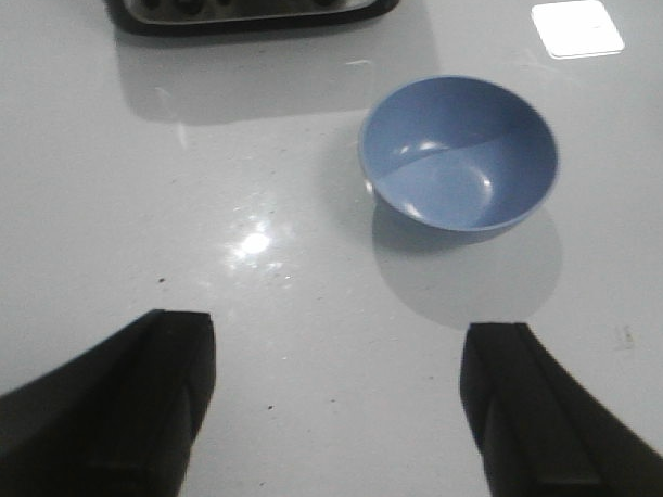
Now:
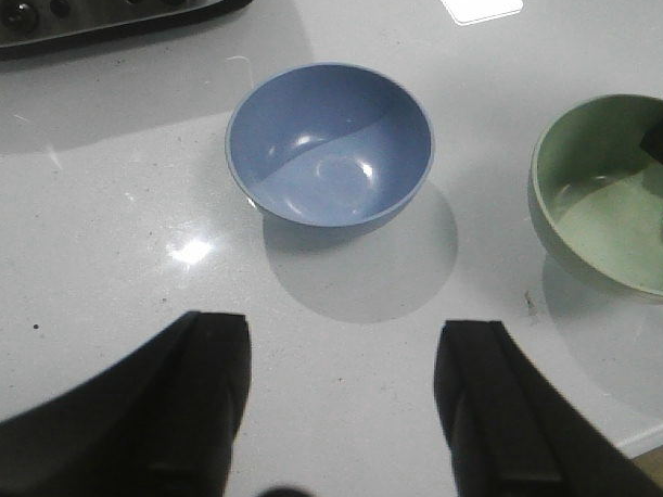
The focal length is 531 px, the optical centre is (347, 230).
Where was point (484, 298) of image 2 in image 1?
[586, 329]
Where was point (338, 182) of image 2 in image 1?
[451, 192]
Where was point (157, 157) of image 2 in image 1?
[285, 144]
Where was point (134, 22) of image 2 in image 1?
[282, 17]
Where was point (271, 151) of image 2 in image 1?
[396, 151]
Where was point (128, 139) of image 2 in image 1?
[262, 123]
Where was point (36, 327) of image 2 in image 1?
[161, 280]
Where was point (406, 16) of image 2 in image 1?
[539, 41]
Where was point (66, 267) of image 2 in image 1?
[195, 229]
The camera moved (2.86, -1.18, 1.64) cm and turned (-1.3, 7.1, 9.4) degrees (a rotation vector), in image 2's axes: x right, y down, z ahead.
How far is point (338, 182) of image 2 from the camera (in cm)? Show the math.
In image 1: (451, 192)
Lens distortion: small
With the camera's turn undone = (451, 192) rotated by (1.3, -7.1, -9.4) degrees = (376, 170)
Parallax in x = 376 - 338 = 38 px
Pixels from centre = 376 - 347 = 29 px
Depth = (focal length * move right - pixels from centre * move ahead) / parallax = (531 * 2.86 - 29 * 1.64) / 38 = (1518.66 - 47.56) / 38 = 1471.1 / 38 = 38.7 cm
